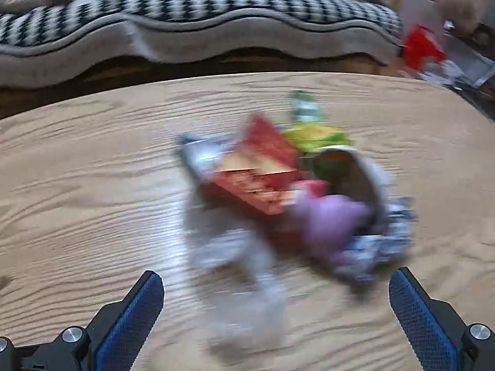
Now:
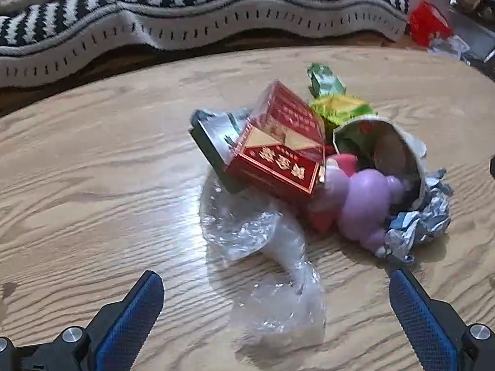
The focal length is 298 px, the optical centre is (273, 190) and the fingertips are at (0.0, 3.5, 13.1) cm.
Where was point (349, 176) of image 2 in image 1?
[315, 200]
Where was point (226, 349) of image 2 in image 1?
[194, 347]
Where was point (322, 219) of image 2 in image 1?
[289, 238]
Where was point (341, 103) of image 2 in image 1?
[316, 131]
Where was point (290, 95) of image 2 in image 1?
[266, 124]
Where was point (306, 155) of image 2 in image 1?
[276, 180]
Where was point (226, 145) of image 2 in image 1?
[207, 167]
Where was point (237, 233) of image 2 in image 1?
[211, 245]
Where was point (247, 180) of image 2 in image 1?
[222, 200]
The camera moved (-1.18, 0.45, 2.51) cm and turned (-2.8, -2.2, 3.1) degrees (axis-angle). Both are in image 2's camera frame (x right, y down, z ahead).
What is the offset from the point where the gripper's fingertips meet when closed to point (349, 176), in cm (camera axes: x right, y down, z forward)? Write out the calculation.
Same point in image 1: (315, 200)
Lens distortion: small
Corrected for the turn = (315, 200) rotated by (2.8, 2.2, -3.1) degrees = (327, 183)
Disparity in x = 327 - 349 = -22 px
Pixels from centre = 327 - 273 = 54 px
Depth = (focal length * move right - pixels from centre * move ahead) / disparity = (298 * (-1.18) - 54 * 2.51) / (-22) = (-351.64 - 135.54) / (-22) = -487.18 / (-22) = 22.1 cm
Right of the camera = (x - centre x) * depth / focal length = (349 - 273) * 22.1 / 298 = 5.6 cm
Down from the camera = (y - centre y) * depth / focal length = (176 - 190) * 22.1 / 298 = -1.0 cm
From the fingertips = (right, down, depth) - fingertips = (5.6, -1.0, 22.1) - (0.0, 3.5, 13.1) = (5.6, -4.5, 9.0) cm
Would closing now pinch that exact spot? no
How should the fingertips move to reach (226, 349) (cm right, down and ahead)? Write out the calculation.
Same point in image 1: (194, 347)
Lens distortion: too large to triangulate
Estimated depth ≈ 16.4 cm
Right of the camera ≈ -2.9 cm
Down from the camera ≈ 9.8 cm
From the fingertips = (right, down, depth) - fingertips = (-2.9, 9.8, 16.4) - (0.0, 3.5, 13.1) = (-2.9, 6.3, 3.3) cm
Would closing now pinch that exact spot? no
